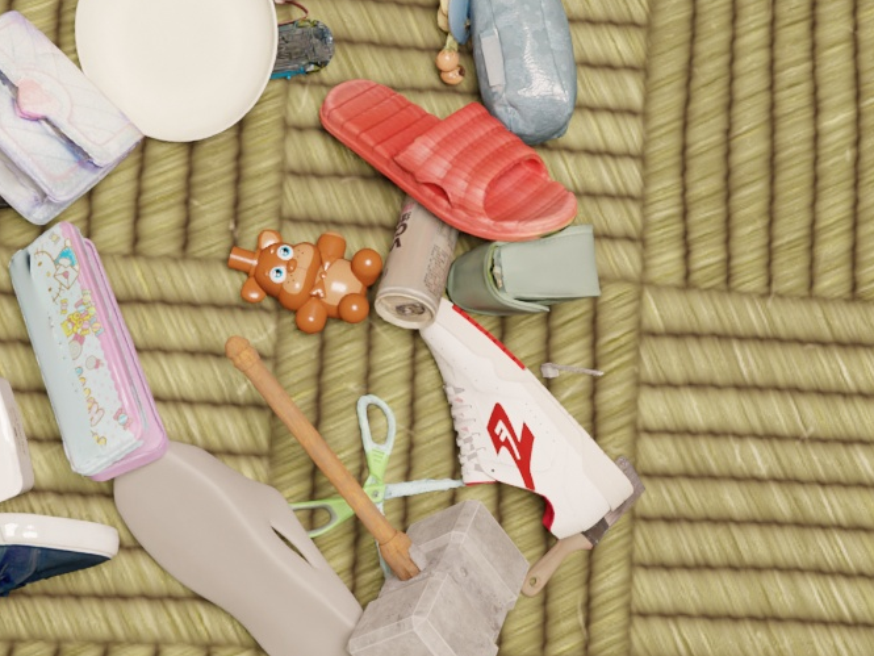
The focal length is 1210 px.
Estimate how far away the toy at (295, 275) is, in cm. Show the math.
Edge pixels: (227, 263), (383, 263)
Actual span parallel to the image plane ≈ 13.5 cm
Span in the image = 383 − 227 = 156 px
Depth = focal length × actual span ÷ span in the image = 1210 × 13.5 ÷ 156 = 104.7 cm
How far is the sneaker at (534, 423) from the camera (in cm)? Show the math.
Edge pixels: (420, 330), (595, 524)
Actual span parallel to the image plane ≈ 22.5 cm
Span in the image = √((595 − 420)² + (524 − 330)²) = 261 px
Depth = focal length × actual span ÷ span in the image = 1210 × 22.5 ÷ 261 = 104.3 cm
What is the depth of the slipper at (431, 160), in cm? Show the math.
Edge pixels: (348, 80), (545, 235)
Actual span parallel to the image plane ≈ 21.0 cm
Span in the image = √((545 − 348)² + (235 − 80)²) = 251 px
Depth = focal length × actual span ÷ span in the image = 1210 × 21.0 ÷ 251 = 101.2 cm
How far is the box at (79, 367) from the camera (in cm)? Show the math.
Edge pixels: (40, 235), (127, 472)
Actual span parallel to the image plane ≈ 20.5 cm
Span in the image = √((127 − 40)² + (472 − 235)²) = 252 px
Depth = focal length × actual span ÷ span in the image = 1210 × 20.5 ÷ 252 = 98.4 cm
